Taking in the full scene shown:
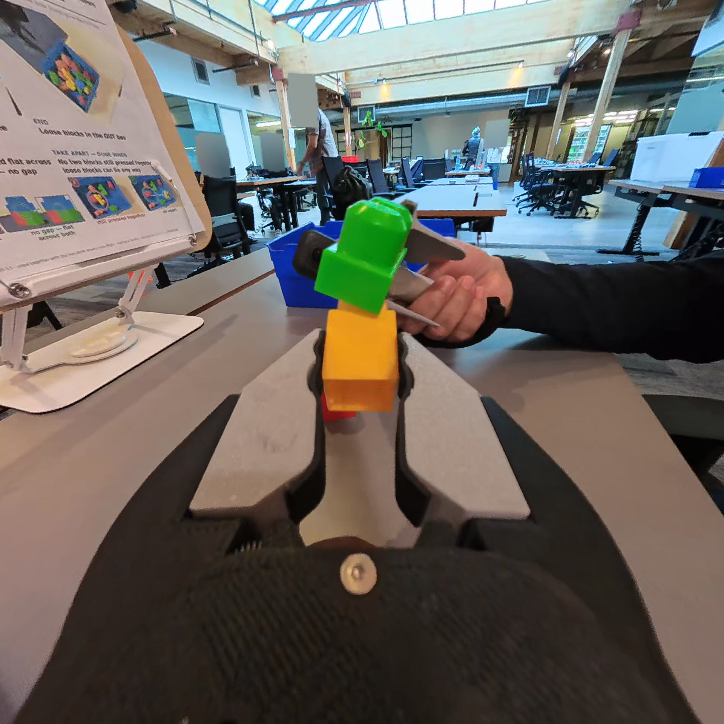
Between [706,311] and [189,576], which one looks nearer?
[189,576]

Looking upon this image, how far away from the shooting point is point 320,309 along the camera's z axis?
1.613 feet

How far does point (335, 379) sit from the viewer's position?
12.1 cm

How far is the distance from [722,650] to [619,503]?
72 millimetres

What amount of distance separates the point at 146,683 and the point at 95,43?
0.513 metres

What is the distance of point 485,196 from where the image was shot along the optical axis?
213.1 cm

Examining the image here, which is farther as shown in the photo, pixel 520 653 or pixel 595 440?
pixel 595 440

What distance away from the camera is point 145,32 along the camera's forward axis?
15.856 ft

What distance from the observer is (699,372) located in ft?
5.032

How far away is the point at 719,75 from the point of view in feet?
14.994

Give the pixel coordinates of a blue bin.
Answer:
(293,274)

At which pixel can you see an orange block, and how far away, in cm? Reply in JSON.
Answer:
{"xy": [359, 360], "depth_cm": 12.5}

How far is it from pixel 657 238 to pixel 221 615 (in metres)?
5.105

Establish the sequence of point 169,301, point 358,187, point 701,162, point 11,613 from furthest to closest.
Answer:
point 701,162 → point 358,187 → point 169,301 → point 11,613

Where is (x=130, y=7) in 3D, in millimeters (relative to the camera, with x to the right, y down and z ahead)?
(-3075, -4709, 4037)

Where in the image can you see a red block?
(333, 415)

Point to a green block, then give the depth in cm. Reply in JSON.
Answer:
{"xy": [362, 254], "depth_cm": 12.6}

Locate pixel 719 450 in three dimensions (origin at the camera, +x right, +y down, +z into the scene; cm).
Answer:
(55.2, 13.7, 46.9)

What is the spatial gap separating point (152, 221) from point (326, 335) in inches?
14.00

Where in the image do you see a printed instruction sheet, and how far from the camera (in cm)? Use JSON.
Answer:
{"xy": [78, 129], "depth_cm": 29.1}

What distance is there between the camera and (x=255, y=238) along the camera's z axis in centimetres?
441.5

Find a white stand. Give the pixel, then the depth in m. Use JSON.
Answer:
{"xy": [90, 344], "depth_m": 0.395}

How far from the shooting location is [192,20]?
14.962ft
